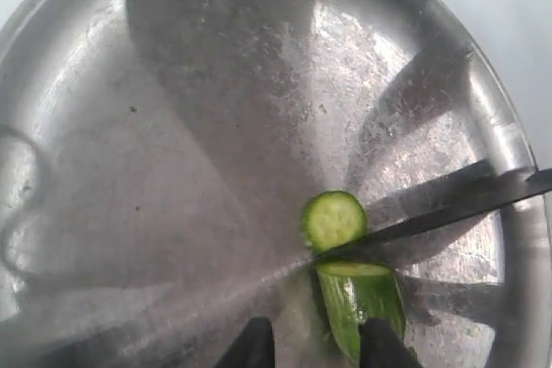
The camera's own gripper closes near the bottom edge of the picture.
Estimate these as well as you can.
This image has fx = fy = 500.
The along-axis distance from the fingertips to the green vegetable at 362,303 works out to 4.1 cm.
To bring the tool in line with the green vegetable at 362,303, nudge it right.
